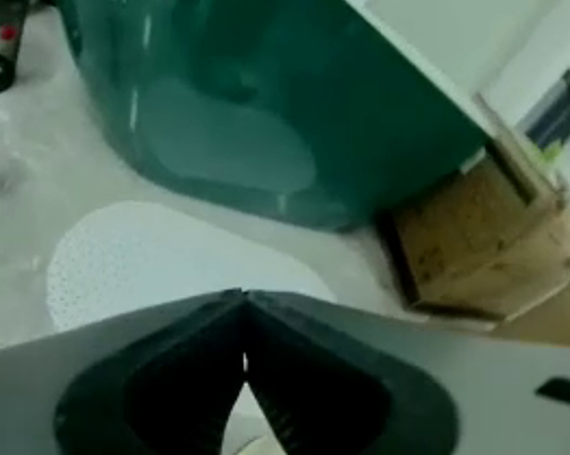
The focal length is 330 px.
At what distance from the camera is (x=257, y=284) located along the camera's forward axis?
2.660ft

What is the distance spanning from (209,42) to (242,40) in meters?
0.05

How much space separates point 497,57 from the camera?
1.28 meters

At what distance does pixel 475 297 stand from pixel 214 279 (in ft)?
2.94

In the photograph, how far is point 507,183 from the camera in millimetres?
844

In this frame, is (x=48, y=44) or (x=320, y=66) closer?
(x=320, y=66)

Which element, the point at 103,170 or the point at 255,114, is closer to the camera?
the point at 255,114

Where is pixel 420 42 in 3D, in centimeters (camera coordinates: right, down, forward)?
(60.2, -74.0, 120.0)

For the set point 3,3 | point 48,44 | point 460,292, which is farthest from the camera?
point 460,292

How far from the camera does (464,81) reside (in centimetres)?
137.7

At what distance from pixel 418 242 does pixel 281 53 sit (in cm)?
84.5

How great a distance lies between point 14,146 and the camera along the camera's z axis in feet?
1.86

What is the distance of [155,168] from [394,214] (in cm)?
85.6

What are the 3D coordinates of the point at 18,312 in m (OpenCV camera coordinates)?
(-0.435, 0.173, 0.470)

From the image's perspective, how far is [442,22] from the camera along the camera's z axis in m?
1.13

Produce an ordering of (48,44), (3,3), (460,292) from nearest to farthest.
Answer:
(3,3), (48,44), (460,292)

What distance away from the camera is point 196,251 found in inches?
29.60

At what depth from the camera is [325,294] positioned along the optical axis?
924mm

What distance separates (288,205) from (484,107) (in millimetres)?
723

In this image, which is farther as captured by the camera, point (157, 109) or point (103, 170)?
point (103, 170)

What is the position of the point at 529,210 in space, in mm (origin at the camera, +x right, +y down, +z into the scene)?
(634, -9, 785)

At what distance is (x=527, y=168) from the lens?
0.81 meters

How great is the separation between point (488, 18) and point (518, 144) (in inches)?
28.11
